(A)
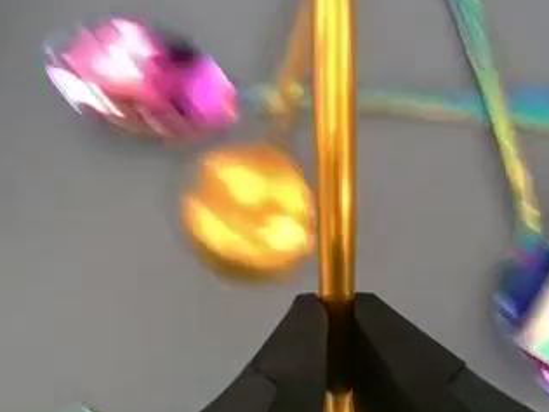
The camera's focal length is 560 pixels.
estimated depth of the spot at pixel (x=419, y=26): 9.3 inches
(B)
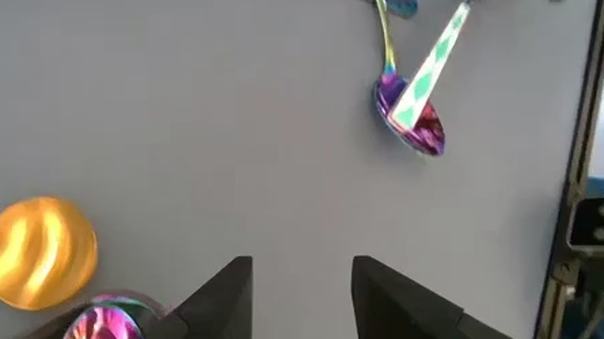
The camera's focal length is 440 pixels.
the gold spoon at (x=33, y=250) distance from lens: 6.9 inches
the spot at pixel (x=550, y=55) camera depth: 15.3 inches
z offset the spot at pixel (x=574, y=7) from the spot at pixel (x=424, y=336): 13.7 inches
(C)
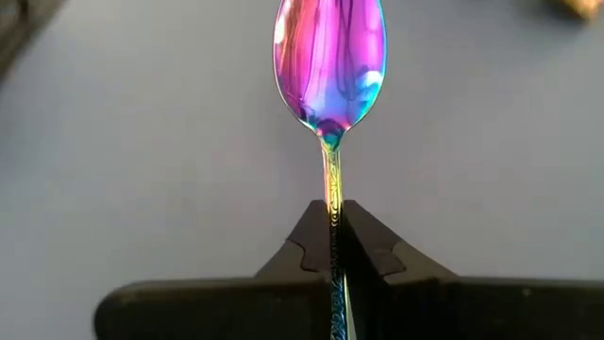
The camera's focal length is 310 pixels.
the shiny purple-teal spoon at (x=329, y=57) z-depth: 4.0 inches
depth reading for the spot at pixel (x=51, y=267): 4.9 inches
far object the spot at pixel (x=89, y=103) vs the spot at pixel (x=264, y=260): The spot at pixel (x=89, y=103)
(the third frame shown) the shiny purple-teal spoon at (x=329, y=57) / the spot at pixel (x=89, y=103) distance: 5.4 inches
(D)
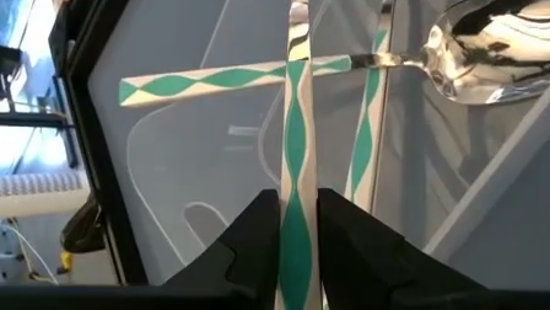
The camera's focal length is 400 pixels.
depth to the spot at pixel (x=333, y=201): 3.9 inches
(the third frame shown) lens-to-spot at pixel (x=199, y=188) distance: 5.6 inches
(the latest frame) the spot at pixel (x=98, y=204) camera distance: 13.7 inches
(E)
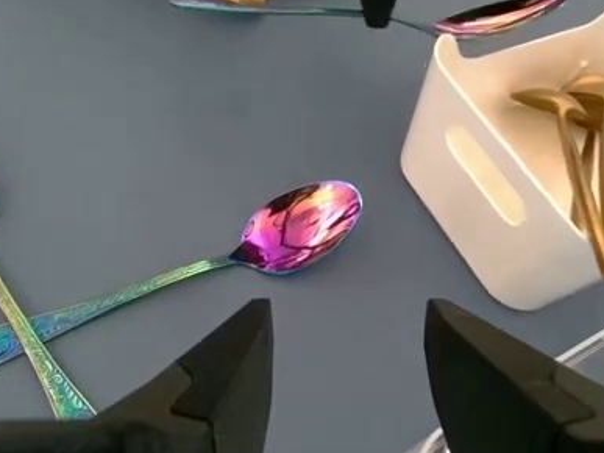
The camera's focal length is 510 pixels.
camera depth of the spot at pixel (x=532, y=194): 8.7 inches
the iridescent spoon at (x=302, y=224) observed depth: 9.8 inches
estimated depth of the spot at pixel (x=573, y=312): 10.9 inches
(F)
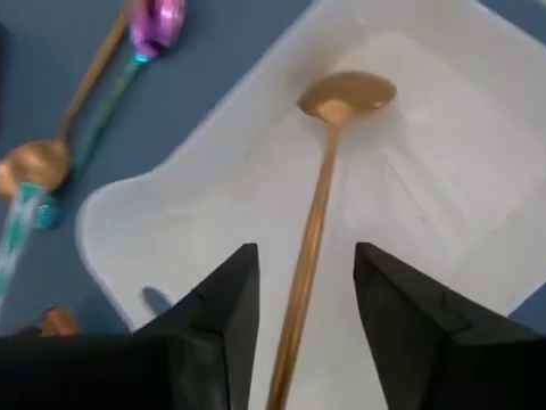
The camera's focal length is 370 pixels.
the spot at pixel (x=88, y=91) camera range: 10.4 inches
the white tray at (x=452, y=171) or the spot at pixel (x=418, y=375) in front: The spot at pixel (x=418, y=375)
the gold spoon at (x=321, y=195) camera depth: 8.1 inches
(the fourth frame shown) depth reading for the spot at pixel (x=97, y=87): 15.4 inches
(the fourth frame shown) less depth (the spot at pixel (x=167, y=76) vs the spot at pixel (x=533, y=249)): The spot at pixel (x=533, y=249)
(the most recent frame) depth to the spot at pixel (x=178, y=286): 8.9 inches
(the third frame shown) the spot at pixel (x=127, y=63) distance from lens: 6.9 inches
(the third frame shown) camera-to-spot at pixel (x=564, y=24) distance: 7.8 inches
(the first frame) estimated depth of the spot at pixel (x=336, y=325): 3.8 inches
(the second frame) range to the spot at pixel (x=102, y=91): 8.6 inches
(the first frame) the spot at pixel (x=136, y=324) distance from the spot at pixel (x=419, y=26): 6.5 inches
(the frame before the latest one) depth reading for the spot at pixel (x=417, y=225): 11.5 inches
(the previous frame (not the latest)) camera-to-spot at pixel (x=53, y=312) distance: 9.3 inches
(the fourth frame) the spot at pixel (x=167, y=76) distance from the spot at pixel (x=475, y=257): 6.1 inches
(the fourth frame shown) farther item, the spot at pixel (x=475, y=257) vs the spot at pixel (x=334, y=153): The spot at pixel (x=334, y=153)
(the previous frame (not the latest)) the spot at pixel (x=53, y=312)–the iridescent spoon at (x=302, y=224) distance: 4.9 inches
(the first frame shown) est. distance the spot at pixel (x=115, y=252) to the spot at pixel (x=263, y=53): 3.9 inches
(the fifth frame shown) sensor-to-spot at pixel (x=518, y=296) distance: 10.2 inches
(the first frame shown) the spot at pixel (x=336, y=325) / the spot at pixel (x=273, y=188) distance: 4.7 inches
